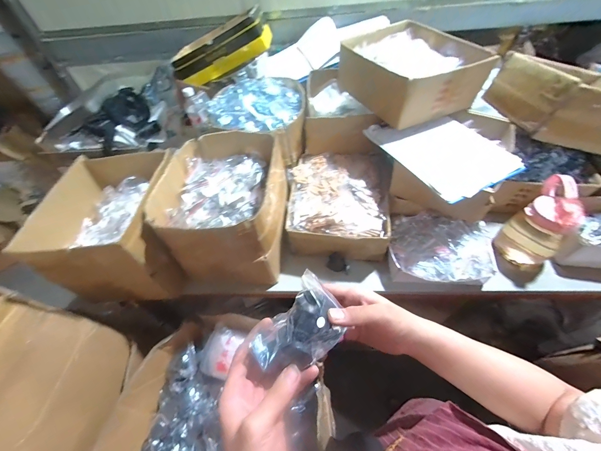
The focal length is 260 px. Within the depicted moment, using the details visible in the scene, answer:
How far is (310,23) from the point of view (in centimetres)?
103.1

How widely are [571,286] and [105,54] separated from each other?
185.5 centimetres

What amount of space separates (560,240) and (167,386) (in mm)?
1034

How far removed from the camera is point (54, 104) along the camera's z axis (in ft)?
6.310

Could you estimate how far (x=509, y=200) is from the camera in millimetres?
712

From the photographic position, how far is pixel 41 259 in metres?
0.487

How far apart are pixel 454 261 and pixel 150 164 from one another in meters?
0.888

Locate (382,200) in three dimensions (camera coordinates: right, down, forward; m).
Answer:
(0.210, -0.065, 0.659)

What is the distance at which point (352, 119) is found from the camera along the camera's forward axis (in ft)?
2.230

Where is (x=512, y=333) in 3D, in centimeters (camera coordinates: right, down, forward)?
(91.6, 46.7, 110.4)

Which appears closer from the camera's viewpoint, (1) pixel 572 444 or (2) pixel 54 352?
(1) pixel 572 444

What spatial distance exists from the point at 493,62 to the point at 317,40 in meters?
0.663

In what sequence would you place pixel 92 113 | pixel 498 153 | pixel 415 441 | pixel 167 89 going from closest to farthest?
pixel 415 441, pixel 498 153, pixel 92 113, pixel 167 89

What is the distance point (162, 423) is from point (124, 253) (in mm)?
440

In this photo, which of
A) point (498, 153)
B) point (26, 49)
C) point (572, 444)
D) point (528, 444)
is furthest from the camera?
point (26, 49)

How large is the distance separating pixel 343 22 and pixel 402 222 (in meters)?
0.919

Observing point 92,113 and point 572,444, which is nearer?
point 572,444

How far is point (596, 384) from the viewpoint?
60.1 centimetres

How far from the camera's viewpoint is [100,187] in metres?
0.718

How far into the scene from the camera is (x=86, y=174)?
0.683 m

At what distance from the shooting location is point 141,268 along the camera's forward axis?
54.0 cm

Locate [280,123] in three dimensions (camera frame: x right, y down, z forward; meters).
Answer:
(-0.060, -0.301, 0.750)

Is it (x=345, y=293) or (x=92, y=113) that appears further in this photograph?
(x=92, y=113)
